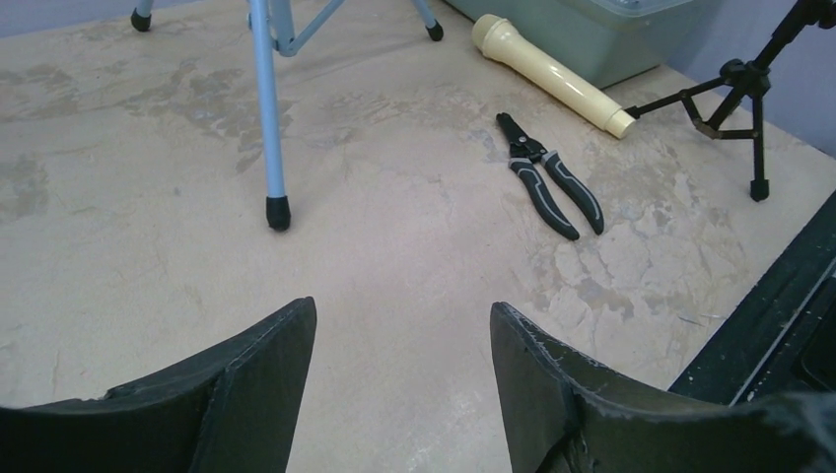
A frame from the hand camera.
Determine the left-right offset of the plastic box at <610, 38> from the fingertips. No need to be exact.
Right by 210mm.
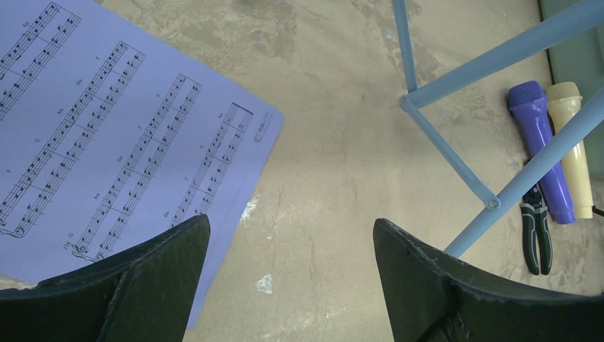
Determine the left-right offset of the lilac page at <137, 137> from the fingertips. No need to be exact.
Left by 133mm.
